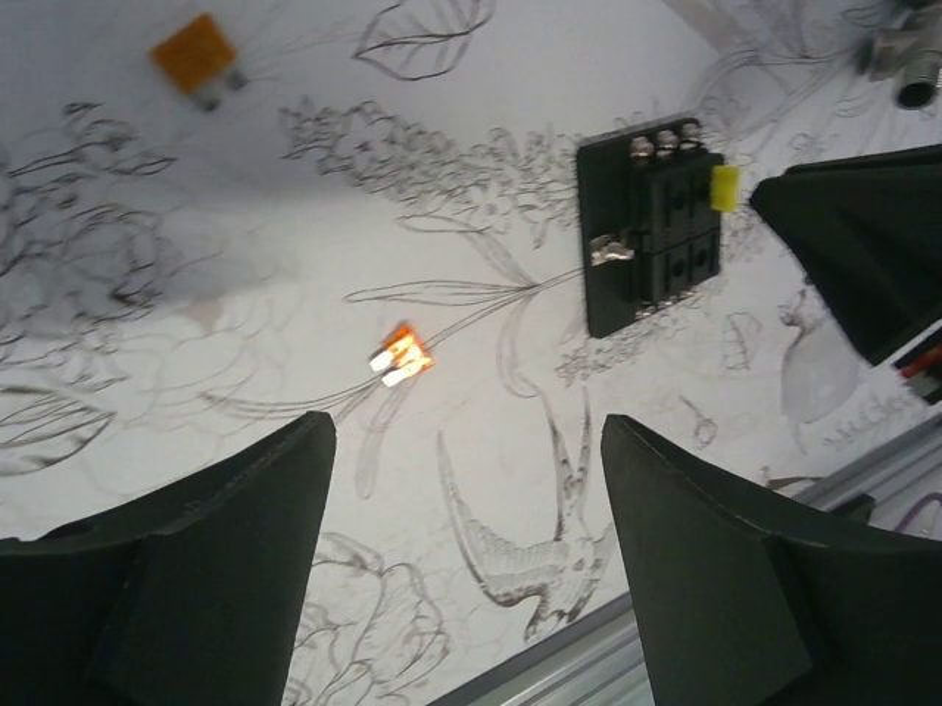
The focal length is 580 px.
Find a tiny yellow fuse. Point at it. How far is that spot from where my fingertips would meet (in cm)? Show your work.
Where the fingertips would meet: pixel (447, 424), depth ≈ 15.0 cm
Tiny yellow fuse: pixel (724, 184), depth ≈ 24.1 cm
Forward = object depth − fingertip depth = 24.1 − 15.0 = 9.1 cm
Right of the fingertips ≈ 11.3 cm
Down from the fingertips ≈ -9.0 cm
Straight-line distance = √(forward² + right² + down²) = √(9.1² + 11.3² + (-9.0)²) = 17.1 cm
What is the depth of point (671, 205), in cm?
24.0
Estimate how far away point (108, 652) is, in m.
0.064
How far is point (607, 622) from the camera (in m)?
0.366
